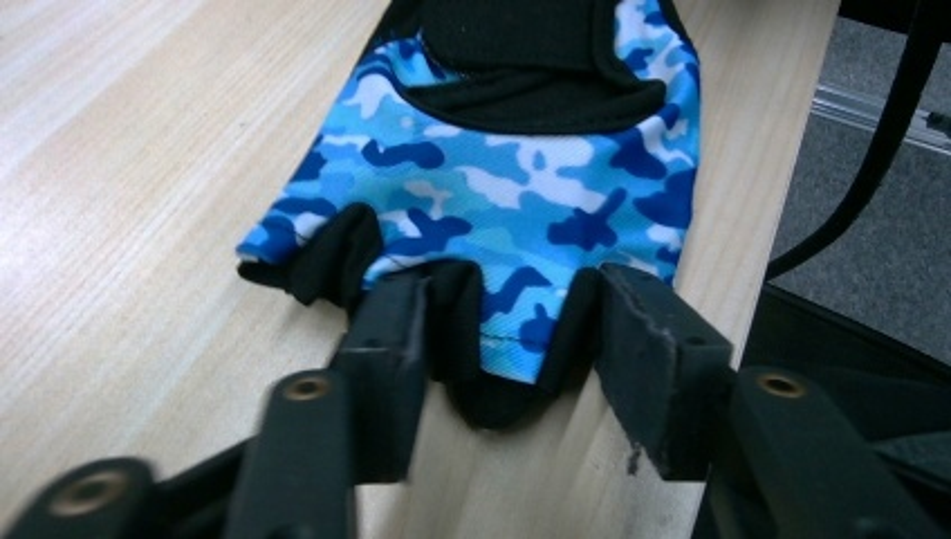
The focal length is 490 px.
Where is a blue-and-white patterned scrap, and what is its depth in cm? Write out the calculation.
Position in the image: (539, 207)
Edges: (348, 82), (682, 237)
Span in pixels = sqrt((682 - 348)^2 + (237 - 82)^2) = 368 px
Real span: about 8.6 cm
Depth = focal length * real span / span in pixels = 490 * 8.6 / 368 = 11.5 cm
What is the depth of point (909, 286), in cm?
87.0
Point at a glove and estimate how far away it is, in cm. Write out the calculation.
Position in the image: (496, 174)
Edges: (352, 74), (672, 277)
Span in pixels = sqrt((672 - 352)^2 + (277 - 74)^2) = 379 px
Real span: about 8.9 cm
Depth = focal length * real span / span in pixels = 490 * 8.9 / 379 = 11.5 cm
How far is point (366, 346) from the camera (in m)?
0.068
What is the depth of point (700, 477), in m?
0.071
